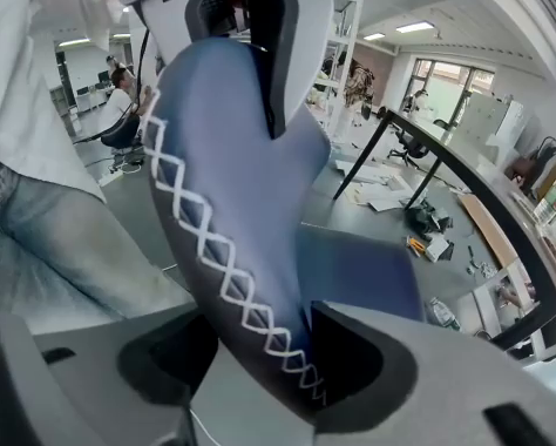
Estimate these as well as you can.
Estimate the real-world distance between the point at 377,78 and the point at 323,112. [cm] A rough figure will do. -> 628
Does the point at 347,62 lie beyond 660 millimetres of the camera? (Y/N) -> Y
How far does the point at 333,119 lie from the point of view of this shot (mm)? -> 1704
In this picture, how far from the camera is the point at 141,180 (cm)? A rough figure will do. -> 124
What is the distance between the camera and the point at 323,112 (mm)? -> 1873
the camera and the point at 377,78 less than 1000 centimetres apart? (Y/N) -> Y
